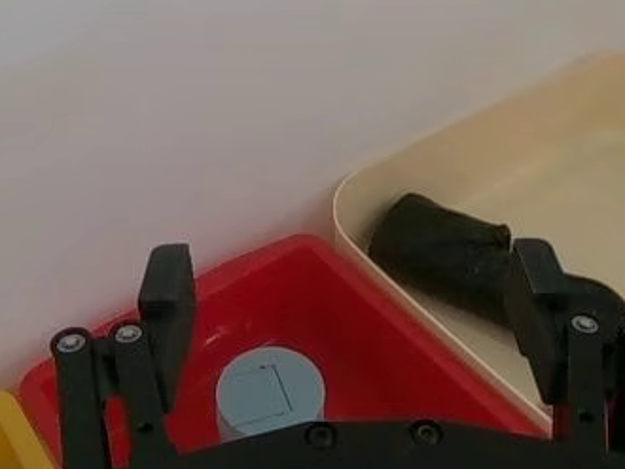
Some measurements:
dist the surface at (372, 19) to the garbage bag at (466, 263)? In inches, please. Answer in JSON. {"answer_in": 6.4}
Estimate the distance between the camera and the garbage bag at (466, 263). In inches, please. Answer in JSON. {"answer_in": 18.4}
Tell me if the surface at (563, 193) is beyond 10 inches from the camera. Answer in JSON. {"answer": true}
What's the camera depth reading for the surface at (224, 95)? In inches, please. Answer in JSON. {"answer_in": 14.9}
what is distance between the surface at (65, 112) and the surface at (230, 99)
In inches, please. Answer in JSON. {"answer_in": 3.4}
distance the surface at (243, 396) and the surface at (563, 193)
In inches, please. Answer in JSON. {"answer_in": 13.5}
